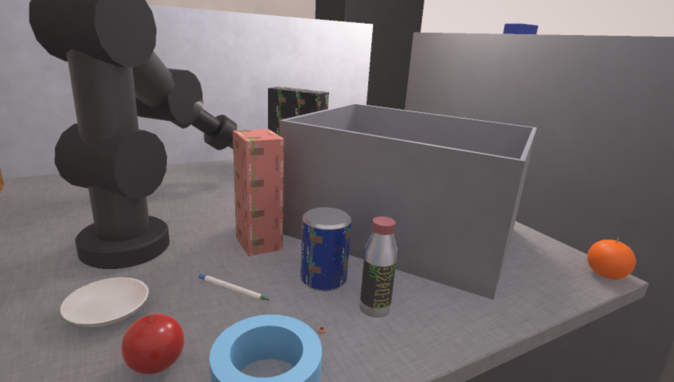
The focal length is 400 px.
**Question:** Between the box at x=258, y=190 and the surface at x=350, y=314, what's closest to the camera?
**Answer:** Between the box at x=258, y=190 and the surface at x=350, y=314, the one closer to the camera is the surface at x=350, y=314.

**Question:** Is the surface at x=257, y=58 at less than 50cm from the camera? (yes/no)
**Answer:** no

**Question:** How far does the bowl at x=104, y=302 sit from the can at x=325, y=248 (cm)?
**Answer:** The distance of the can at x=325, y=248 from the bowl at x=104, y=302 is about 31.0cm.

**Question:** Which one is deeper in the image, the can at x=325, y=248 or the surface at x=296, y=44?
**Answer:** Of the surface at x=296, y=44 and the can at x=325, y=248, the more remote from the camera is the surface at x=296, y=44.

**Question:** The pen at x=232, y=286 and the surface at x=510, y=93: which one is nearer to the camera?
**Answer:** Of the pen at x=232, y=286 and the surface at x=510, y=93, the shallower in depth is the pen at x=232, y=286.

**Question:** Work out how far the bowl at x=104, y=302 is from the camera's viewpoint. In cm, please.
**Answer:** From the viewpoint of this photo, the bowl at x=104, y=302 is 55.1cm away.

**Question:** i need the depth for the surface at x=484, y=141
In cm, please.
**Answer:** The camera is separated from the surface at x=484, y=141 by 83.8cm.

